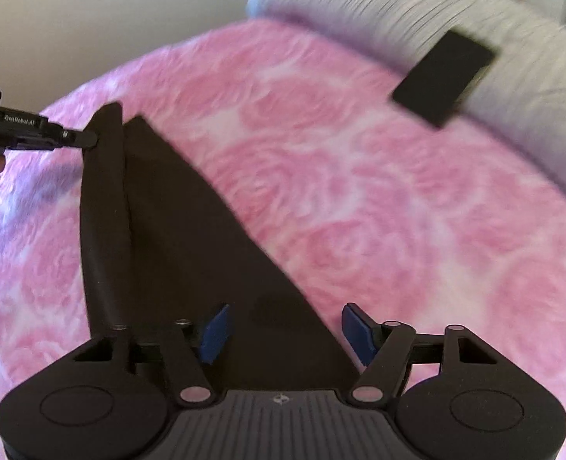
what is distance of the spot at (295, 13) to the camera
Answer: 41.8 cm.
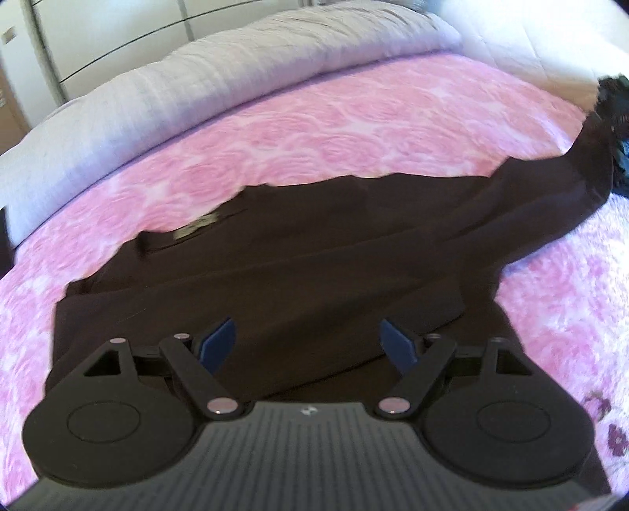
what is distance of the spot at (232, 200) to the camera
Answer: 33.7 cm.
